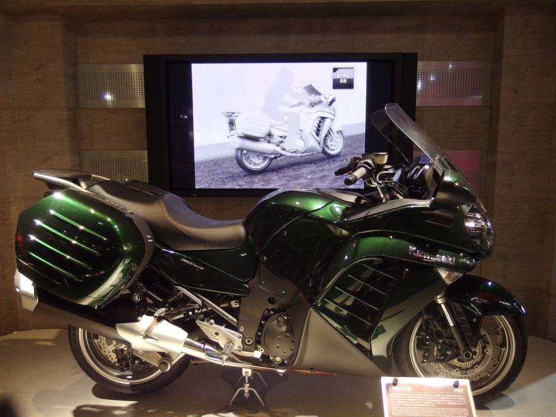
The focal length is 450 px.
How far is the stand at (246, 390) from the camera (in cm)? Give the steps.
Endpoints: (242, 368), (264, 406)
Actual size: about 21.4 cm
Apparent size = sqrt((264 - 242)^2 + (406 - 368)^2) = 44 px
Distance = focal length * actual size / apparent size = 450 * 21.4 / 44 = 218.9 cm
